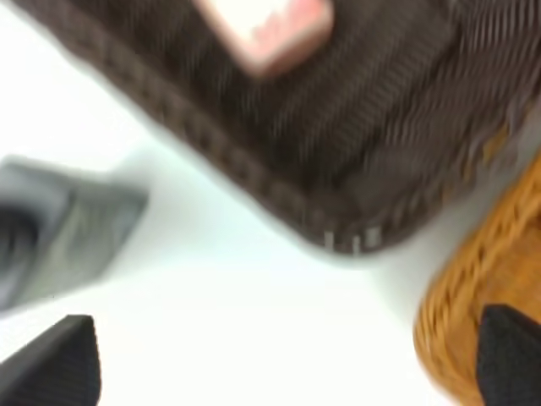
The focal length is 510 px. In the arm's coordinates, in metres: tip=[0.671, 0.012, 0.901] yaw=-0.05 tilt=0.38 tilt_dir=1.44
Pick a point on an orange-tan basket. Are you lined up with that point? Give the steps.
Orange-tan basket: pixel (465, 289)
Where the gripper would land: (267, 254)
Gap right in the image ≈ 0.089 m
Gap up in the image ≈ -0.010 m
Image right, in the arm's axes = (cos(yaw), sin(yaw)) = (cos(-0.05), sin(-0.05)) = (0.999, -0.050)
Image up, in the arm's axes = (-sin(yaw), cos(yaw)) = (0.050, 0.999)
Move = gap right × image right + gap up × image up = 0.089 × (0.999, -0.050) + (-0.010) × (0.050, 0.999) = (0.088, -0.014) m
Target = tip + move = (0.671, 0.012) + (0.088, -0.014) = (0.759, -0.002) m
Length of the move = √(0.088² + (-0.014)²) = 0.089 m
Lined up (within 0.02 m)? 0.089 ≥ 0.02, so no
